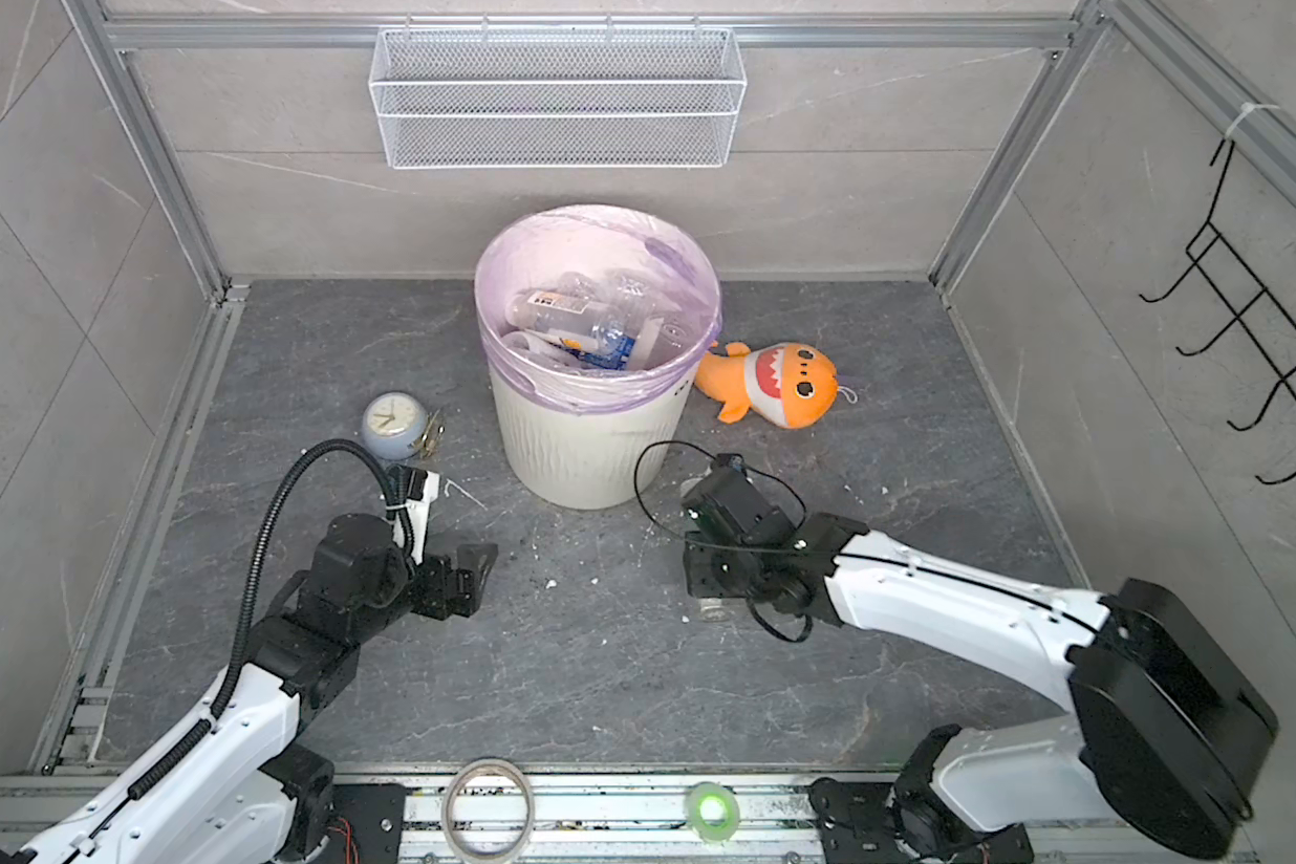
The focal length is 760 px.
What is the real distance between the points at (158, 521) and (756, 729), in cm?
76.7
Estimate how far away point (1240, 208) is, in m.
0.753
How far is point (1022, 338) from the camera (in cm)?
109.8
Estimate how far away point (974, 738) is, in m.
0.638
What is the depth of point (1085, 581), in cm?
96.9
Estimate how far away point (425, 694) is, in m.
0.835
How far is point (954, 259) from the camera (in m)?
1.214
